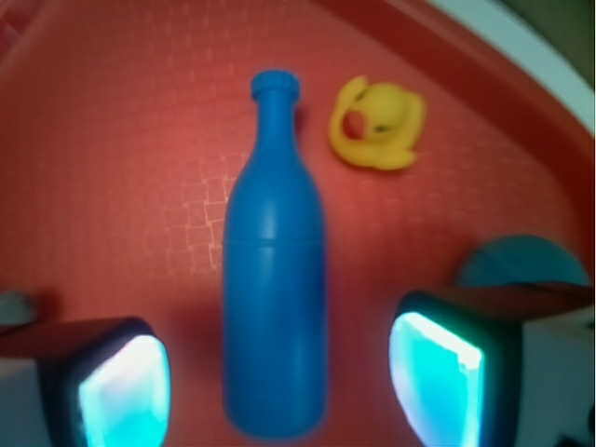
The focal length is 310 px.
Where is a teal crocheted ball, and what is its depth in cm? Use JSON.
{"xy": [521, 262], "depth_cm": 9.1}
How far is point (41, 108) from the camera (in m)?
0.12
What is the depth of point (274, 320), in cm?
8.5
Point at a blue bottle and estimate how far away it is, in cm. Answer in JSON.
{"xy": [275, 280], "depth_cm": 8.7}
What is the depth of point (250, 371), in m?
0.09
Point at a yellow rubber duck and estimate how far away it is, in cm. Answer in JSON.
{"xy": [377, 122], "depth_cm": 9.1}
